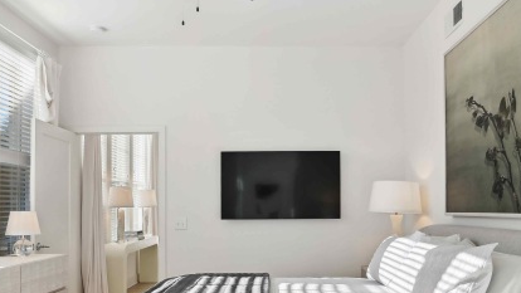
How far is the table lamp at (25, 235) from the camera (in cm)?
348.0
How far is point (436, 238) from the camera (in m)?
3.039
